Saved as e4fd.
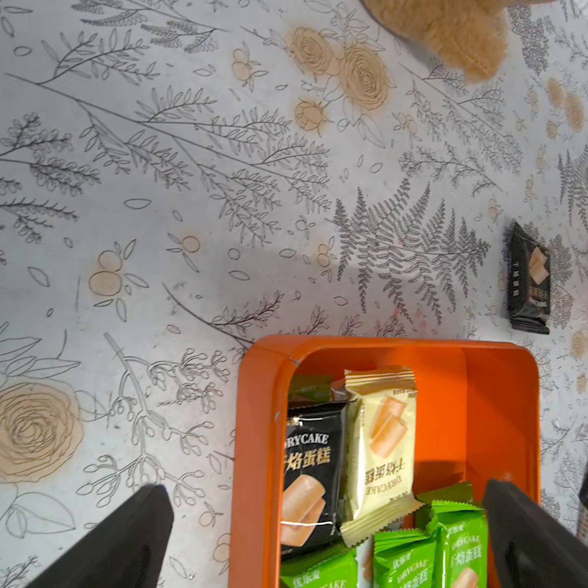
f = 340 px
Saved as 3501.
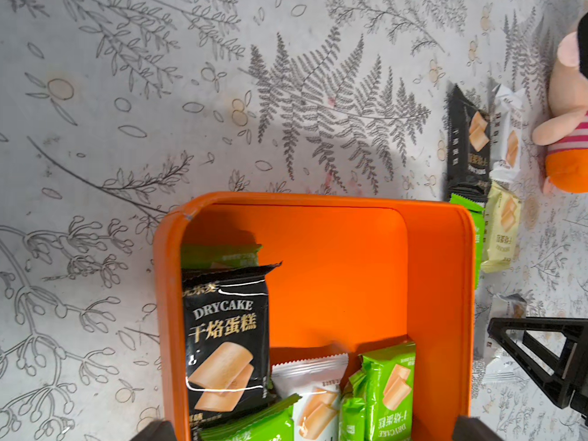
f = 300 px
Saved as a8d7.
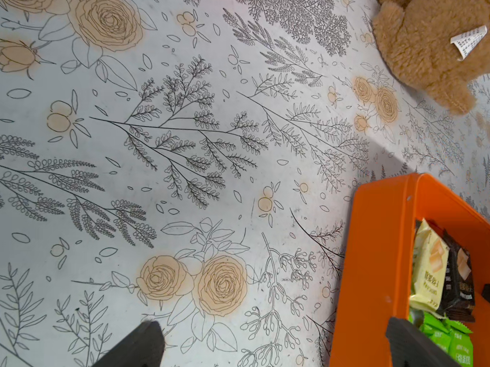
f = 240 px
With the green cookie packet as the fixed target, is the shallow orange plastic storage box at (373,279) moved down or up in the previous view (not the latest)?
down

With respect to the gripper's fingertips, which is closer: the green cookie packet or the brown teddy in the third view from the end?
the green cookie packet

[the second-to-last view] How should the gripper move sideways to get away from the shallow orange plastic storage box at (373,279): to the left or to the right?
left

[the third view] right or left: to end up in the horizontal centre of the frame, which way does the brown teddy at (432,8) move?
left

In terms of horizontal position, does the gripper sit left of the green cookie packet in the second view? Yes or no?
yes

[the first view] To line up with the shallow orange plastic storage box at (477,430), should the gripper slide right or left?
right

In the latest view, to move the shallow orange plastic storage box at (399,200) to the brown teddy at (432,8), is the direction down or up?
up

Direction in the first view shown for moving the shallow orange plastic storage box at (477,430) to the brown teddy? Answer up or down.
up

